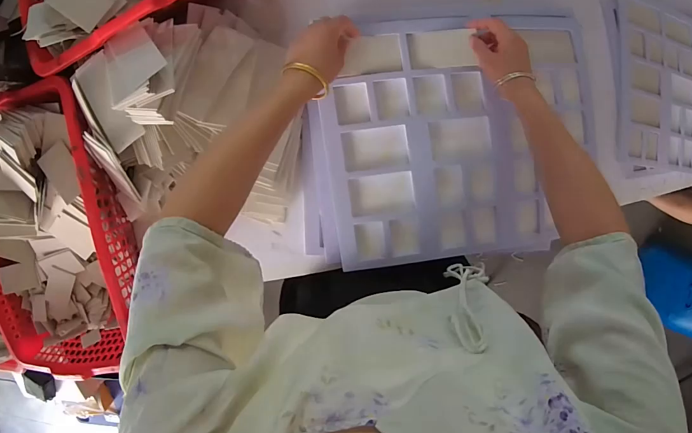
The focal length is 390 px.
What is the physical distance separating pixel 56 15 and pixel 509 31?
63.1 cm

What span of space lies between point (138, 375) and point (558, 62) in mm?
656

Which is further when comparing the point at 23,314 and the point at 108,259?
the point at 23,314

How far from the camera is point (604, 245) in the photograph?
12.50 inches

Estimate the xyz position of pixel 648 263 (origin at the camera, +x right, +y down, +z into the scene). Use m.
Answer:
(1.182, 0.189, 1.188)

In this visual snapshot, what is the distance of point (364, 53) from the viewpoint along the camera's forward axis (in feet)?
1.606

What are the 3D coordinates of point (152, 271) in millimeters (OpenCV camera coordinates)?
(-153, 44, 281)

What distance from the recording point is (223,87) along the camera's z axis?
49.6cm

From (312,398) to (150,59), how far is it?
39.5cm

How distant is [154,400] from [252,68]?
445 millimetres

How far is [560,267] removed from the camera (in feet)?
1.182

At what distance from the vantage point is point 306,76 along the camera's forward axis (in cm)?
42.5

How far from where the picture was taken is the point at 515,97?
0.431 m

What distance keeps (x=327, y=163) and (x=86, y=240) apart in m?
0.438

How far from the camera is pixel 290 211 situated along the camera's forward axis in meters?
0.622

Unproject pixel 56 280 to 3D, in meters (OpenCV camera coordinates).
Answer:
(-0.539, 0.121, 0.577)

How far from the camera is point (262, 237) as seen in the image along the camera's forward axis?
649 mm

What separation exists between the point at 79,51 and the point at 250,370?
0.474m

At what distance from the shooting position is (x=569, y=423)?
0.688 feet
